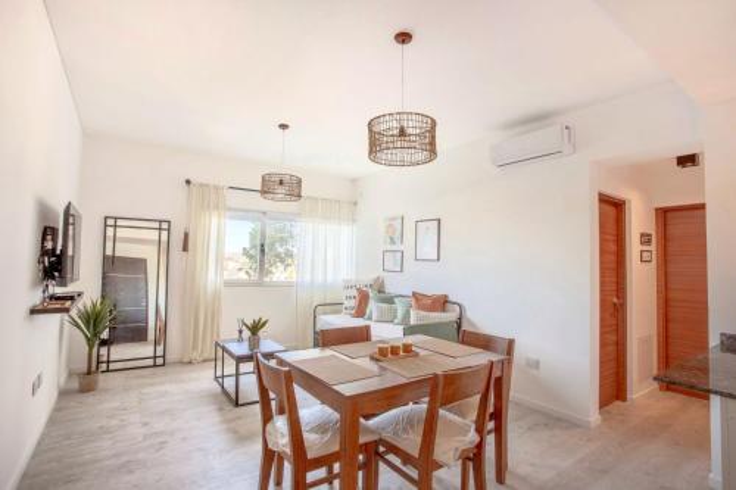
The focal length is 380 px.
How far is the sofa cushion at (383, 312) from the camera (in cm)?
464.5
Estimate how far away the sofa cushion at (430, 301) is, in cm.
426.4
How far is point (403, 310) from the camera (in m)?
4.480
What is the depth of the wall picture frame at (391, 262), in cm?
520.5
